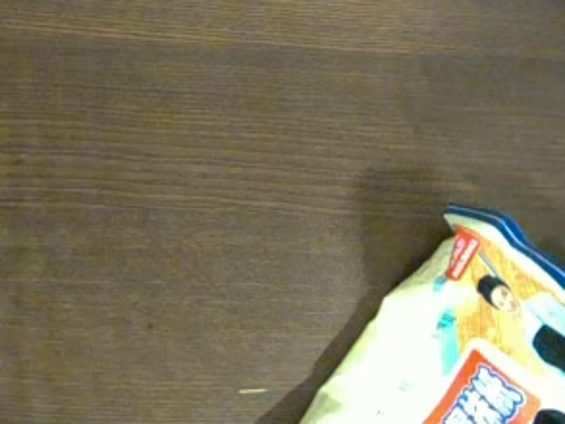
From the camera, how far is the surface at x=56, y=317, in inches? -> 14.2 inches
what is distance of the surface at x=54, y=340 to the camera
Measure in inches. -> 14.1 inches
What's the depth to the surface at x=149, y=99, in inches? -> 15.1 inches
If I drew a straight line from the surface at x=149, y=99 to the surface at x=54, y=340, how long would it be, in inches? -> 6.2 inches
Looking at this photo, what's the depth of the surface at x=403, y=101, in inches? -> 16.1 inches
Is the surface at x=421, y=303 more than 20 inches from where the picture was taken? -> No
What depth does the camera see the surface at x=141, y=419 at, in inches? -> 14.2 inches
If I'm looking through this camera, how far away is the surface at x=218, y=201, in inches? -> 15.1 inches
